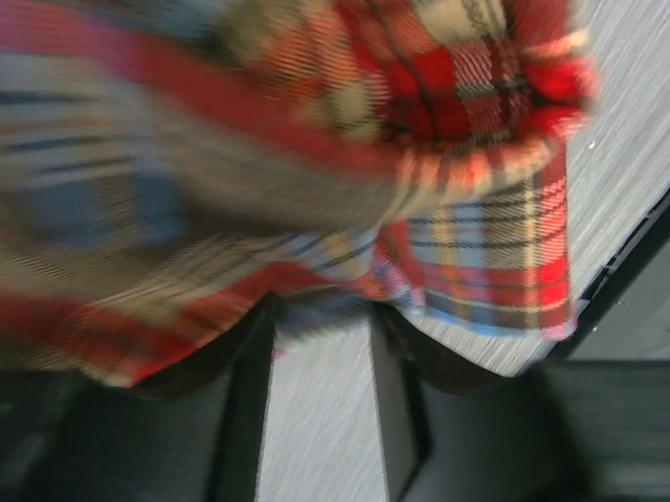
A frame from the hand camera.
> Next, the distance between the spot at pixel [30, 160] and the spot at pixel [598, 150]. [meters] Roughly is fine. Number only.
0.20
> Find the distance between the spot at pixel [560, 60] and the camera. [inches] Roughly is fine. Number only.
4
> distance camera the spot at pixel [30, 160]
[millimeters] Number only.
114
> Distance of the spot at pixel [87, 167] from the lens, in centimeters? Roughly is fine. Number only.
12
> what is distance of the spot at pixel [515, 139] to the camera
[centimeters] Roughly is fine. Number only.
11
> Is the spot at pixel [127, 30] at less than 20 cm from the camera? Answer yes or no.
Yes
